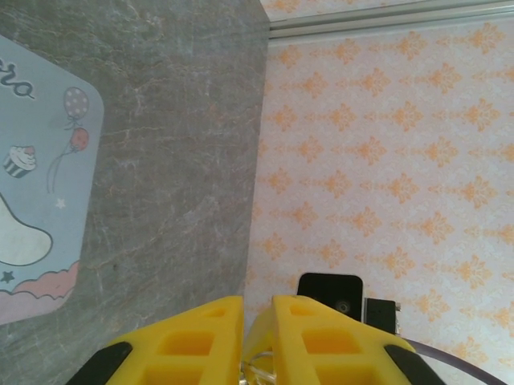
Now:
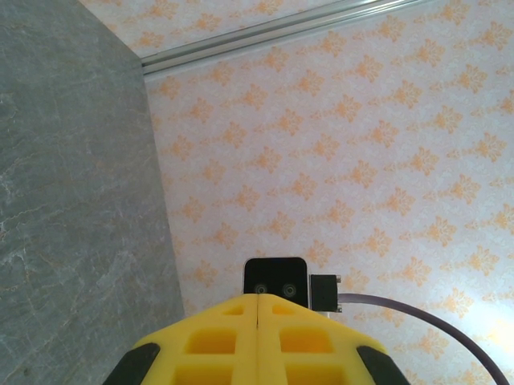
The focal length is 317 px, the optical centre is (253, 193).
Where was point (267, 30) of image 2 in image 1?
[410, 12]
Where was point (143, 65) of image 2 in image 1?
[270, 29]
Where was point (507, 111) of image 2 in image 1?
out of view
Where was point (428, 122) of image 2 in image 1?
out of view
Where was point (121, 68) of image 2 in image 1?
[252, 25]
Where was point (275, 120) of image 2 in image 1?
[391, 111]
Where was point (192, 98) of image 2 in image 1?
[309, 71]
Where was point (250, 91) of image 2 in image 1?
[372, 75]
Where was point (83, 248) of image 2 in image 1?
[181, 179]
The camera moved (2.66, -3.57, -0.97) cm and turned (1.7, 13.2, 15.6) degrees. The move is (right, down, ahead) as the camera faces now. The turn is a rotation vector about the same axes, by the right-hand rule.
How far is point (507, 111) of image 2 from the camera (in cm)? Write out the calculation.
Match in image 1: out of view, so can't triangulate
Estimated depth ~ 61.2 cm
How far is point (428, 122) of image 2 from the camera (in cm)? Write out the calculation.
Match in image 1: out of view, so can't triangulate
Estimated depth ~ 63.3 cm
